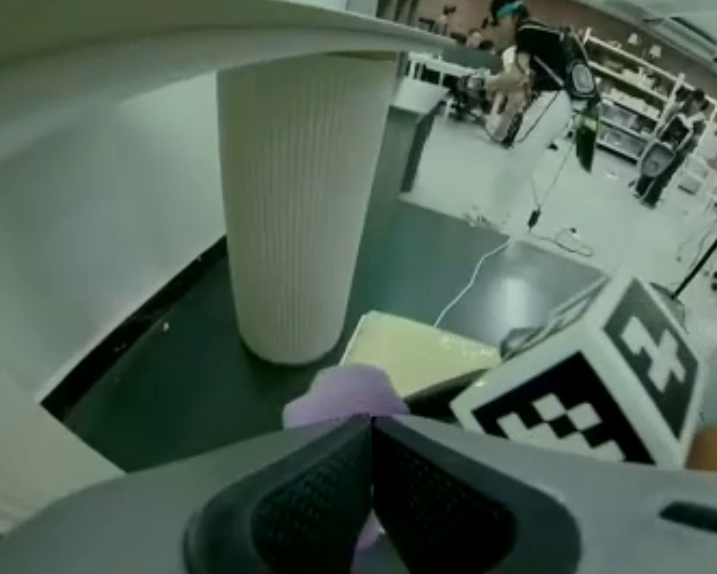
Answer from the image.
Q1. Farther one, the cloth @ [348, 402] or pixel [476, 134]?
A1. pixel [476, 134]

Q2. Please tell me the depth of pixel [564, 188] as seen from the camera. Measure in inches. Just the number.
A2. 112.6

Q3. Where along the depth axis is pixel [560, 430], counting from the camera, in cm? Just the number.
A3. 9.9

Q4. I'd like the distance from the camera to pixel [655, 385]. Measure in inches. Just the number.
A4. 3.4

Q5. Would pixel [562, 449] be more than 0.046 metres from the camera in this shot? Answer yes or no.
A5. yes

